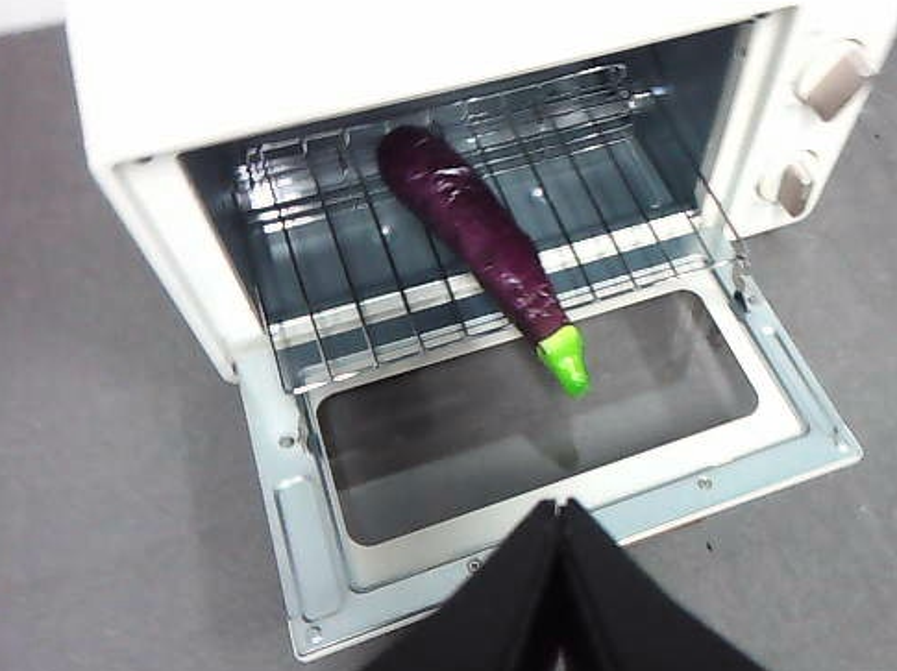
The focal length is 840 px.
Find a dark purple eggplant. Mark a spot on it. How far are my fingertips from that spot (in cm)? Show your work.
Where the fingertips would meet: at (564, 559), depth: about 12.3 cm
Dark purple eggplant: at (474, 231), depth: about 40.3 cm
Ahead = object depth - fingertip depth = 40.3 - 12.3 = 28.0 cm
Right of the fingertips: about -4.1 cm
Down from the fingertips: about -9.0 cm
Straight-line distance = sqrt(ahead^2 + right^2 + down^2) = sqrt(28.0^2 + (-4.1)^2 + (-9.0)^2) = 29.7 cm
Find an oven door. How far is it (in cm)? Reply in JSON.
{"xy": [526, 450], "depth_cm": 47.6}
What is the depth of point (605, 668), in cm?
8.3
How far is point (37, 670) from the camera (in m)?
0.407
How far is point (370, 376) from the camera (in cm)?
45.1
